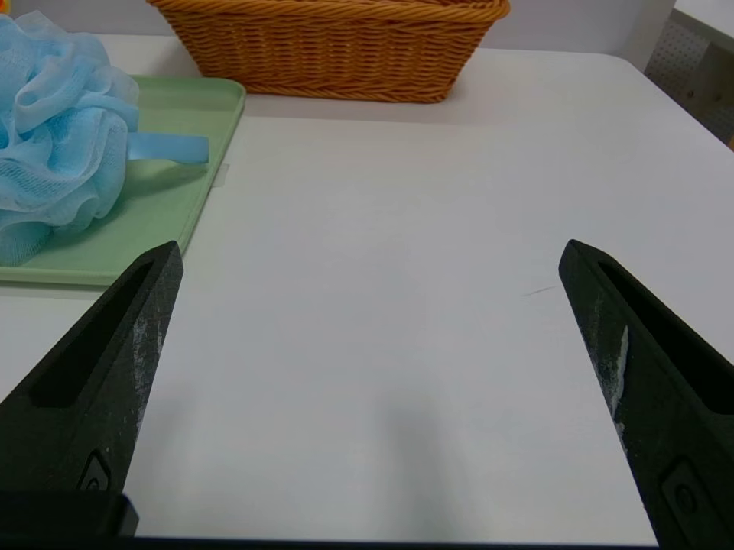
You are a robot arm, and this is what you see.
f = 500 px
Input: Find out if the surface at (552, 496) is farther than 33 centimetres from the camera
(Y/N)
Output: N
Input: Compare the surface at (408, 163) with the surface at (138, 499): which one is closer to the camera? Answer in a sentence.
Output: Between the surface at (138, 499) and the surface at (408, 163), the nearer to the camera turns out to be the surface at (138, 499).
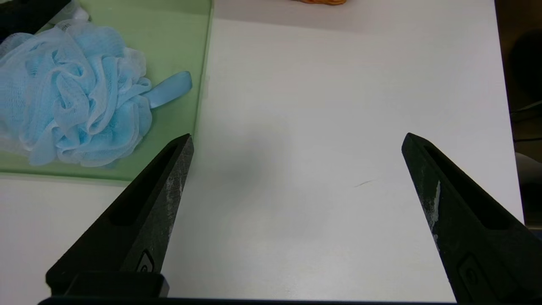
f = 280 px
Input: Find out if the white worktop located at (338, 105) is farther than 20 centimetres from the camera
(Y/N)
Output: Y
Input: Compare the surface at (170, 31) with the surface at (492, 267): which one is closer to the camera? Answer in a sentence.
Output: Between the surface at (492, 267) and the surface at (170, 31), the nearer to the camera turns out to be the surface at (492, 267).
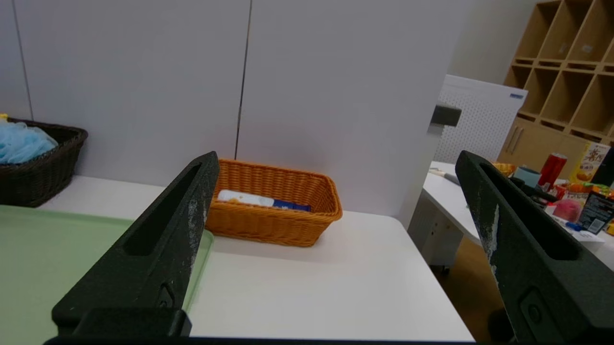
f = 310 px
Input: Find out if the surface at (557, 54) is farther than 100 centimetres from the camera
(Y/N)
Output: Y
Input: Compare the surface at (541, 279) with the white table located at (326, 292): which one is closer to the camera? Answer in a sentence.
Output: Between the white table located at (326, 292) and the surface at (541, 279), the nearer to the camera turns out to be the surface at (541, 279).
